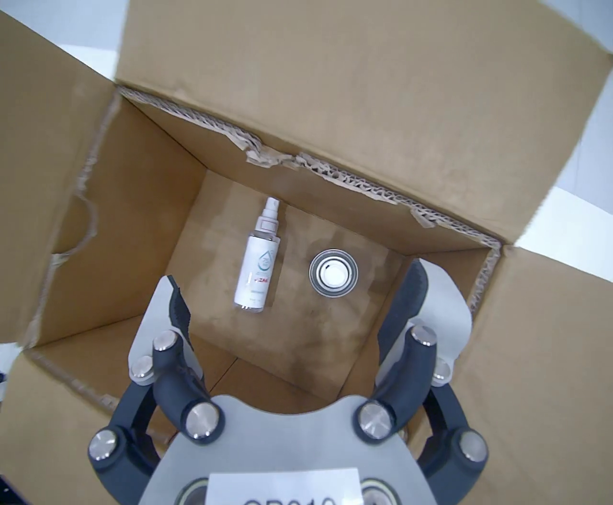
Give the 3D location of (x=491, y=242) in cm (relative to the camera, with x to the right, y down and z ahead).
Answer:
(12.6, -0.3, 14.4)

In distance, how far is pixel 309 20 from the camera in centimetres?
13.4

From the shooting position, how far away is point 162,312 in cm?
9.6

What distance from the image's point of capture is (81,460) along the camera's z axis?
0.530 ft

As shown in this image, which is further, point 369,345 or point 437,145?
point 369,345

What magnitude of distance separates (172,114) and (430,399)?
0.229 metres

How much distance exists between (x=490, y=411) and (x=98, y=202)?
1.097 feet

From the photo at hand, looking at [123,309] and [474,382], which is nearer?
[474,382]

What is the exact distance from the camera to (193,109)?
0.542 ft

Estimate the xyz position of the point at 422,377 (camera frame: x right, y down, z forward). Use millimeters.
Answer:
(36, 37, 65)

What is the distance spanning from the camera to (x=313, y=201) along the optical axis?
241 mm

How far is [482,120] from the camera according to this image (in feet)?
0.419

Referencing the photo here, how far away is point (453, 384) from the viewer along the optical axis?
5.69 inches

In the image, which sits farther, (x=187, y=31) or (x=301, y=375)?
(x=301, y=375)

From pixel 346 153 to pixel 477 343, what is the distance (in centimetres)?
14.8

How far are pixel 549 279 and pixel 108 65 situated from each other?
23.43 inches

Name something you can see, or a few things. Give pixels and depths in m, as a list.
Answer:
- blue spray can (333, 274): 0.285 m
- box walls (143, 201): 0.243 m
- white spray bottle (258, 259): 0.277 m

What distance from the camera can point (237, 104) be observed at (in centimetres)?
15.6
